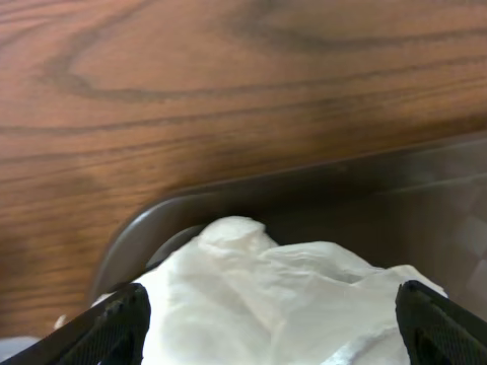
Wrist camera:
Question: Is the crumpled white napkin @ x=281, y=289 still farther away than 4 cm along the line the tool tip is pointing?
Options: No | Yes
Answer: No

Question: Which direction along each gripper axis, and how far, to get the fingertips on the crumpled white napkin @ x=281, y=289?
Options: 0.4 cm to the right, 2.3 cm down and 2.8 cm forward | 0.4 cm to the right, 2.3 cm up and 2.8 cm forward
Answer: 0.4 cm to the right, 2.3 cm down and 2.8 cm forward

